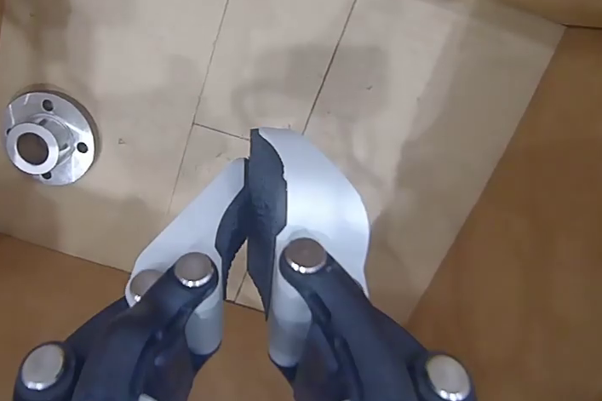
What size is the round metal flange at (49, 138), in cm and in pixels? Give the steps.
Physical size ≈ 5.6 cm
Edge pixels: (49, 91), (49, 184)
Size in pixels = 184 - 91 = 93 px
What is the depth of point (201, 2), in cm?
21.5
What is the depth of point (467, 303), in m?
0.221
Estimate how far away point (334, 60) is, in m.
0.222
